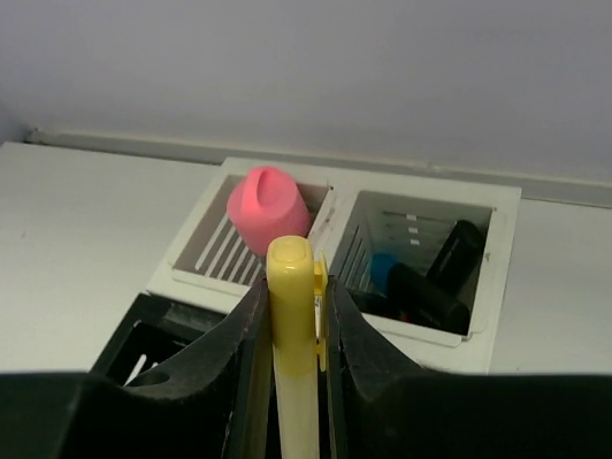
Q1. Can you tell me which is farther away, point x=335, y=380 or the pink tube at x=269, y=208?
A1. the pink tube at x=269, y=208

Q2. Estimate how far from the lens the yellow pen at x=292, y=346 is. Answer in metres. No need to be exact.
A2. 0.13 m

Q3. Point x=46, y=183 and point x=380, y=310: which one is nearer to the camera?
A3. point x=380, y=310

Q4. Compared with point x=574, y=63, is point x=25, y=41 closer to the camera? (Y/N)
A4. N

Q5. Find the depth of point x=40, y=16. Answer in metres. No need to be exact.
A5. 0.48 m

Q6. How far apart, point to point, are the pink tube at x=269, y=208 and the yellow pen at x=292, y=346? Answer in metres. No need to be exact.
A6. 0.12 m

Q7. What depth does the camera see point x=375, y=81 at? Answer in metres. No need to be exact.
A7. 0.39 m

